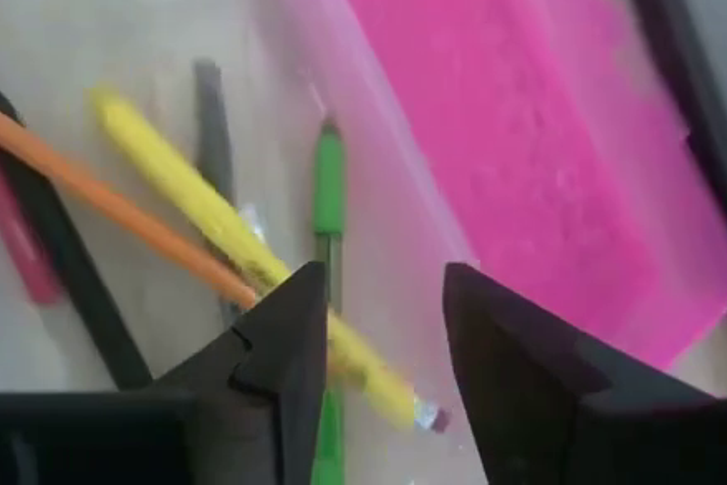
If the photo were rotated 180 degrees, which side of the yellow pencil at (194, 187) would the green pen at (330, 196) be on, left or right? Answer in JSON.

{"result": "left"}

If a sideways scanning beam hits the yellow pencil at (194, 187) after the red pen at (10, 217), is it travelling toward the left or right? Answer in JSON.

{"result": "right"}

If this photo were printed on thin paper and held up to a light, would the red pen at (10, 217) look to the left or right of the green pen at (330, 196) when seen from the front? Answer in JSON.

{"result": "left"}

